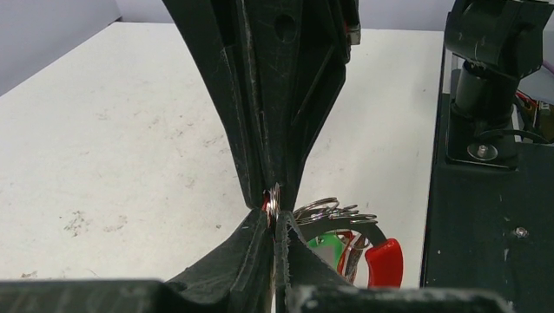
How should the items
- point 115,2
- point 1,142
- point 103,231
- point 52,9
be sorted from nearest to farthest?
point 103,231 → point 1,142 → point 52,9 → point 115,2

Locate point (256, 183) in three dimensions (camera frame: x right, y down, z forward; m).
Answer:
(-0.008, 0.011, 0.156)

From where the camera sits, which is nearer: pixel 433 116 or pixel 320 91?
pixel 320 91

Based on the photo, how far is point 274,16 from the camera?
0.127 metres

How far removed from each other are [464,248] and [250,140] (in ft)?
0.850

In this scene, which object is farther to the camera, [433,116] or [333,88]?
[433,116]

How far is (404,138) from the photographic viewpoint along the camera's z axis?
1.452 ft

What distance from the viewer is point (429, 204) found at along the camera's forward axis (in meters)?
0.365

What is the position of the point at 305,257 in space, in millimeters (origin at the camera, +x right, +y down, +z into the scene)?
(7, 25, 92)

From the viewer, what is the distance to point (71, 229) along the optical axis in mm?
397

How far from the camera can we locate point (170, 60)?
0.681 metres

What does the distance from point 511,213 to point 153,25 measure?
75.7 centimetres

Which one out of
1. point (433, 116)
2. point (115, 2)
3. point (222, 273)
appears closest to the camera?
point (222, 273)

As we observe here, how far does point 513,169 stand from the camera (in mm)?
379

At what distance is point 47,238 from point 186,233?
0.498 ft

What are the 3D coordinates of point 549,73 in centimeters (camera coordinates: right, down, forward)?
(37.6, -11.5, 50.9)

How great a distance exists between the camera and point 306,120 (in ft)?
0.546

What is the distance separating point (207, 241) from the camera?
14.30 inches

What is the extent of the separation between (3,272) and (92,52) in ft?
1.670

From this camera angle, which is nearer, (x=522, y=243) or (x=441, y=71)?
(x=522, y=243)

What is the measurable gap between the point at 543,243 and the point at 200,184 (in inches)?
13.33

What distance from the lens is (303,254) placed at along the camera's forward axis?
9.5 cm

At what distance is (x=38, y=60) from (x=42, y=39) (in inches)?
1.64
